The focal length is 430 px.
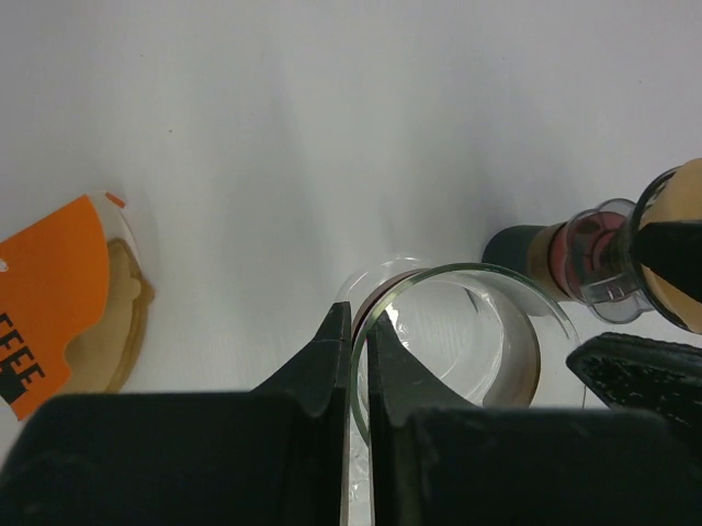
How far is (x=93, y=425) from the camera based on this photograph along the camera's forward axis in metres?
0.03

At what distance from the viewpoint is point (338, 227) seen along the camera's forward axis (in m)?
0.43

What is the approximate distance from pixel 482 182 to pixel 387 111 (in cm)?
12.6

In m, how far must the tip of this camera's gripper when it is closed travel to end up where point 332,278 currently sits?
0.28

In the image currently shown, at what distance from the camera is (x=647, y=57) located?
1.685 ft

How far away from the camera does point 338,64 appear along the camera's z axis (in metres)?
0.45

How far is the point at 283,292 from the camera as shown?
0.42 metres

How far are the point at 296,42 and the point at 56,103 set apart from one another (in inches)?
9.29

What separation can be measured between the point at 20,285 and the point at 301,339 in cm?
23.1

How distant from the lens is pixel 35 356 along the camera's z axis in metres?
0.32

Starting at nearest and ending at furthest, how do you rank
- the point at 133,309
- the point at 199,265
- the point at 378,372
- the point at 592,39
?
1. the point at 378,372
2. the point at 133,309
3. the point at 199,265
4. the point at 592,39

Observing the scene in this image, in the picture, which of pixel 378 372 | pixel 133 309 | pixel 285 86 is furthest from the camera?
pixel 285 86

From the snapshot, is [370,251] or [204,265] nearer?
[204,265]

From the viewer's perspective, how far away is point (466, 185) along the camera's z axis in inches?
18.04

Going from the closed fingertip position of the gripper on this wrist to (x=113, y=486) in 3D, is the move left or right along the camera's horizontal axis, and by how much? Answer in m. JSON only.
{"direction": "left", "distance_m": 0.018}

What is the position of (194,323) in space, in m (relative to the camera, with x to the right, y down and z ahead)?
(-0.151, 0.056, 0.399)

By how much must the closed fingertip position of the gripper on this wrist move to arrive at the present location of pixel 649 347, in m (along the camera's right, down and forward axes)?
(0.072, 0.002, -0.043)

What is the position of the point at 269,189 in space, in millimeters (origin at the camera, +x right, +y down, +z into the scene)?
(-86, -74, 422)

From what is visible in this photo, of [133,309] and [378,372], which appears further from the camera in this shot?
[133,309]

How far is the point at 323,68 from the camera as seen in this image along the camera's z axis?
0.44 meters

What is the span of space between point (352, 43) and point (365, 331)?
1.366 feet

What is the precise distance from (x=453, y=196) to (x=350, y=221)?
0.12 meters

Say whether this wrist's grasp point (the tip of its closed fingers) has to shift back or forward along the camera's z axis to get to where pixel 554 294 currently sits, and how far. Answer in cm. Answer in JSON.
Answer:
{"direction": "forward", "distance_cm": 21.5}

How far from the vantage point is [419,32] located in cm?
46.4

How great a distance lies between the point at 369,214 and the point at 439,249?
8.2 cm

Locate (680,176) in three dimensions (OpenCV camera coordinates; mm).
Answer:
(190, -51, 248)

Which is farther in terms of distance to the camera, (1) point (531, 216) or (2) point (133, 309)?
(1) point (531, 216)
